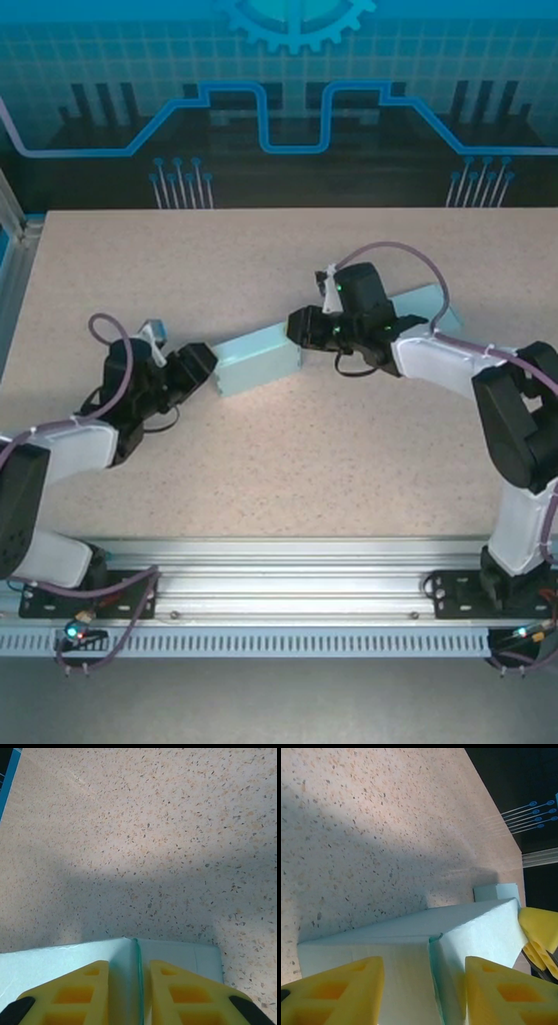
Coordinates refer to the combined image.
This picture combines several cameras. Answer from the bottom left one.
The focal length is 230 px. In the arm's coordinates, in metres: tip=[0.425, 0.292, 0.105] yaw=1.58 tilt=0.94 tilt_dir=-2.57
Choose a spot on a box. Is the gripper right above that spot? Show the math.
Box: pixel (29, 970)
Spot straight below the gripper: (131, 972)
Gap right in the picture ≈ -0.073 m
Gap up in the picture ≈ 0.000 m
Picture right, in the arm's axes = (cos(yaw), sin(yaw)) = (cos(1.58), sin(1.58)) = (-0.009, 1.000)
Picture up, in the arm's axes = (-sin(yaw), cos(yaw)) = (-1.000, -0.009)
Move = gap right · picture right + gap up · picture up = -0.073 · (-0.009, 1.000) + 0.000 · (-1.000, -0.009) = (0.001, -0.073) m
Goal = tip + move = (0.425, 0.292) + (0.001, -0.073) = (0.426, 0.219) m
Distance to move = √(0.001² + (-0.073)²) = 0.073 m
Lined up (within 0.02 m)? 0.073 ≥ 0.02, so no
